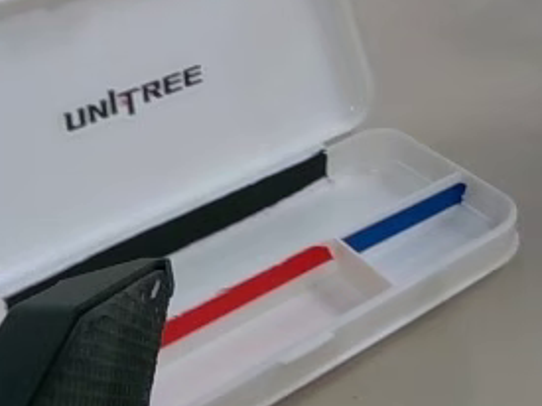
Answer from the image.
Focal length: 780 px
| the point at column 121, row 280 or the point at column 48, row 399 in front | The point at column 48, row 399. |
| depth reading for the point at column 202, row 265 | 280 mm. |
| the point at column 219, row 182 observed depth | 296 mm. |
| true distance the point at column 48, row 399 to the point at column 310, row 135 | 247 mm. |
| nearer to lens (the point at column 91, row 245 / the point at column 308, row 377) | The point at column 308, row 377. |
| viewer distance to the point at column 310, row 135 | 310 mm. |
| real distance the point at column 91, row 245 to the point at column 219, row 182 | 52 mm. |
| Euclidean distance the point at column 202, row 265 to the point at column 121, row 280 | 188 mm. |
